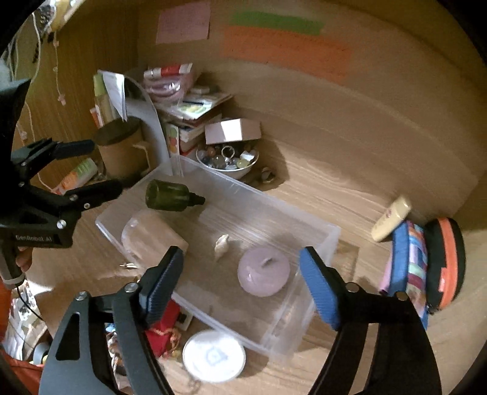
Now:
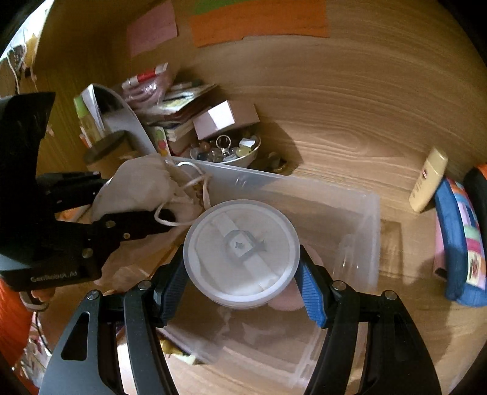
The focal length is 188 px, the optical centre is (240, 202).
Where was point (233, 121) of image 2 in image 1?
[240, 139]
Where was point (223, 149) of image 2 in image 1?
[226, 158]
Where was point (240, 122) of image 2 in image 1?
[246, 139]
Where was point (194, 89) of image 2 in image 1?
[211, 98]
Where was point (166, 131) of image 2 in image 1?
[180, 130]
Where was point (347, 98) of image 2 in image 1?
[340, 139]
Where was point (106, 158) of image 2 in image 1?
[119, 144]
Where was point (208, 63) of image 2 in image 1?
[229, 73]
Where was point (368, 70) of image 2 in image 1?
[366, 120]
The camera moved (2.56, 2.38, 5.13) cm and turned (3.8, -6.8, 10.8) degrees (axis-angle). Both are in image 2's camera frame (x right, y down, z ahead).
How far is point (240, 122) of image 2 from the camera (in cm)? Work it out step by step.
In image 1: (246, 139)
Lens distortion: too large to triangulate
Depth by eye ≈ 23.4 cm
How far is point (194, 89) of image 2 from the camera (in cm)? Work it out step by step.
In image 1: (211, 98)
Lens distortion: too large to triangulate
Depth by eye ≈ 23.7 cm
